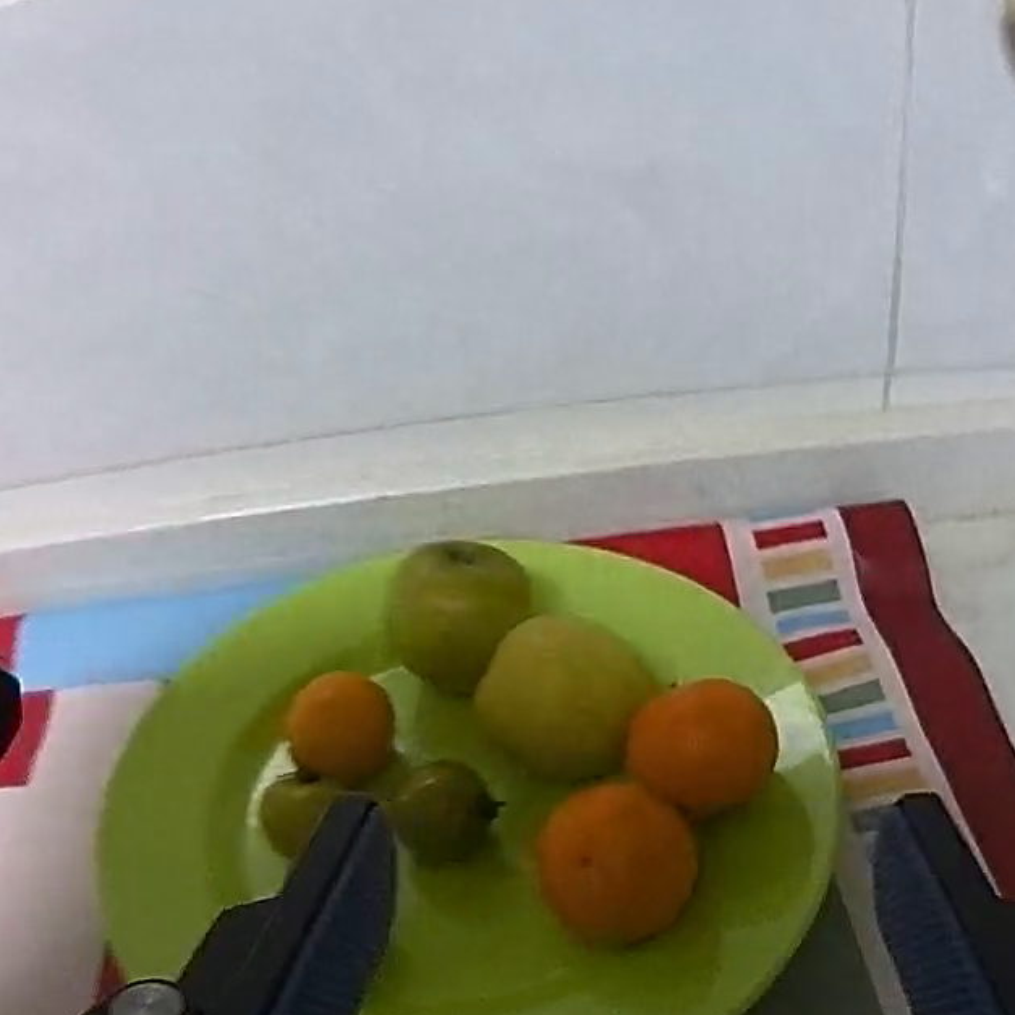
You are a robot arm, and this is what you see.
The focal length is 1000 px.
In a copy of this image mirrored left-to-right, is the brownish-green fruit at (454, 601) to the right or left of the small orange at (615, 849)?
Right.

Turn the image a quarter turn counterclockwise. Which of the small orange at (615, 849) or the brownish-green fruit at (454, 601) would then be further left?
The brownish-green fruit.

If you average the pixel positions of the brownish-green fruit at (454, 601) and the small orange at (615, 849), is the result to the left or right of the brownish-green fruit at (454, 601)?
Right.

Treating the image as a 2D array with row 0 at the bottom, is the brownish-green fruit at (454, 601) in a lower-numbered row than the small orange at (615, 849)?
No.

